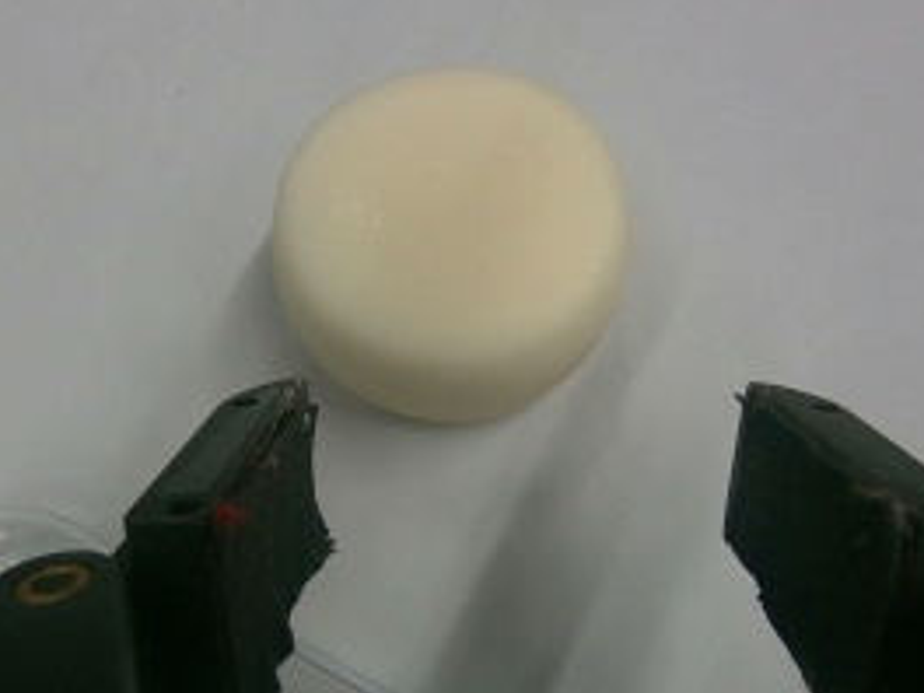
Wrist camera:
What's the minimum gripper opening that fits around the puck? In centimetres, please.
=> Somewhere near 6.3 cm.
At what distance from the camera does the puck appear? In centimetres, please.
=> That's 13.1 cm.
